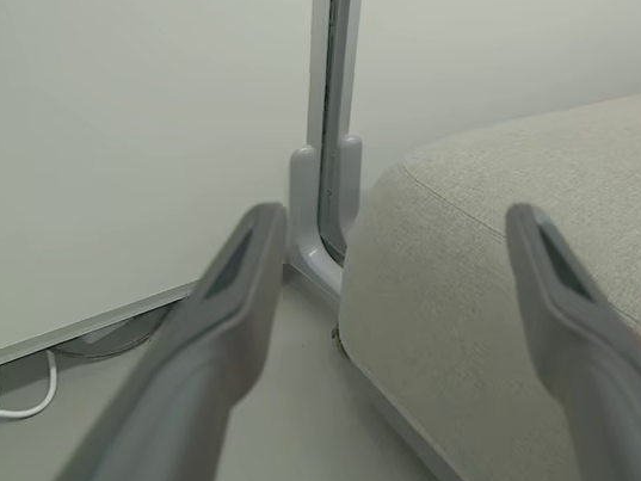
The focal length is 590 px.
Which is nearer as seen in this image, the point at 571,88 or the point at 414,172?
the point at 414,172

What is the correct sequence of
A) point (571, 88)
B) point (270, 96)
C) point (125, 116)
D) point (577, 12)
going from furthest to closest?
1. point (571, 88)
2. point (577, 12)
3. point (270, 96)
4. point (125, 116)

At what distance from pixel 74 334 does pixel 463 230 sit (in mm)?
504

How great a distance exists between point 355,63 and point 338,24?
6.2 cm

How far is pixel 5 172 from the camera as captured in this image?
612 millimetres

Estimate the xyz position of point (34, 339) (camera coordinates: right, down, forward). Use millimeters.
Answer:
(-316, 108, 722)

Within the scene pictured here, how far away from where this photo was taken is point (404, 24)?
0.793m

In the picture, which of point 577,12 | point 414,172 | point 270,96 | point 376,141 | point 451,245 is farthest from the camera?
point 577,12

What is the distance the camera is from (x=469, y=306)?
1.498 feet

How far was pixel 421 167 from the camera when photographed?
546 millimetres

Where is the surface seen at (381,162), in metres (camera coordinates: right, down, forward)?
(0.095, -0.121, 0.900)

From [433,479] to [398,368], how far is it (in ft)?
0.565

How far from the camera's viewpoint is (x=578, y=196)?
45.1 centimetres

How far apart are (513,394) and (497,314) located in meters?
0.059

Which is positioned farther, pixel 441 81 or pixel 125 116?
pixel 441 81

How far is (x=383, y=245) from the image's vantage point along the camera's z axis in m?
0.547

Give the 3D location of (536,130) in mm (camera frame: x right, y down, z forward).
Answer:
(228, -116, 585)

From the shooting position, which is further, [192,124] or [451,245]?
[192,124]

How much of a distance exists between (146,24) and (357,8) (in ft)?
0.886

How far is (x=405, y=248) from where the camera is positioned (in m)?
0.520

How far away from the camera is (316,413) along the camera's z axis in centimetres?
72.9

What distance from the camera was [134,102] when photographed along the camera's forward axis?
2.119ft

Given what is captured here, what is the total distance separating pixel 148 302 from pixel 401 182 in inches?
15.58
